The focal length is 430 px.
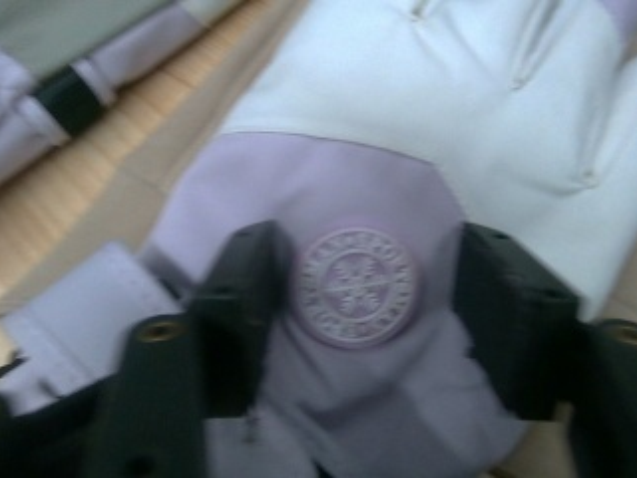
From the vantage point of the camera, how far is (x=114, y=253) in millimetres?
101

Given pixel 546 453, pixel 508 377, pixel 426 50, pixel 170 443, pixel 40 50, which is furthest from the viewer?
pixel 40 50

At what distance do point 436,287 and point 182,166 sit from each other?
0.315 ft

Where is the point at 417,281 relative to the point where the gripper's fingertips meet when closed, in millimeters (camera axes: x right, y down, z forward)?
(11, 3, -18)

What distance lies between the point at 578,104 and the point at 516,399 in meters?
0.08

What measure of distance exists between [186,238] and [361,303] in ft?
0.13

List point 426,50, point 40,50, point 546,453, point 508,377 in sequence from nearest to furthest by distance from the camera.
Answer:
1. point 508,377
2. point 546,453
3. point 426,50
4. point 40,50

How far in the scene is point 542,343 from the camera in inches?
2.61

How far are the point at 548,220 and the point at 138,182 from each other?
125 millimetres

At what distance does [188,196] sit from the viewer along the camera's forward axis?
0.319 ft

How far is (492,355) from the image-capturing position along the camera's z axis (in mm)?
77

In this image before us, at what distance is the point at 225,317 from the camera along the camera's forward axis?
0.07 metres

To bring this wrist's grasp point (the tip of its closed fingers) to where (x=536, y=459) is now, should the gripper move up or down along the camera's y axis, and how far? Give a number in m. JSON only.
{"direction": "down", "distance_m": 0.043}

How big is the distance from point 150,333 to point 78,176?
0.11 meters

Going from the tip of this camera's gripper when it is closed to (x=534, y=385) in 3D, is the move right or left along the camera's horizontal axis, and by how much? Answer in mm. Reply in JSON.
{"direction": "right", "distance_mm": 25}

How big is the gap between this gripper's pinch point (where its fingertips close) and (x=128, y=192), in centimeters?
8.4

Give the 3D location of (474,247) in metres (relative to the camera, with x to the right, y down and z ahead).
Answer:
(0.031, 0.002, 0.086)

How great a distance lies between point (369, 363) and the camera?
95 mm

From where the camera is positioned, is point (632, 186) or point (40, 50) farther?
point (40, 50)

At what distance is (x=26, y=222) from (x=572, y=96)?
170mm

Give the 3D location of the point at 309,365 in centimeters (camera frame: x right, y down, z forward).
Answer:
(-0.2, 2.8, 9.6)

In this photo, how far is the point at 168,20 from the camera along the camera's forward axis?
156 mm

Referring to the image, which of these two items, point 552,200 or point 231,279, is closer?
point 231,279

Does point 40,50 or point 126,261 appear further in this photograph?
point 40,50

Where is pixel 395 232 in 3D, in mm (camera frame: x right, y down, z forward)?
(17, -2, 94)

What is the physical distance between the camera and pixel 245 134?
9.7cm

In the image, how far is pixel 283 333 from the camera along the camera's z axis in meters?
0.10
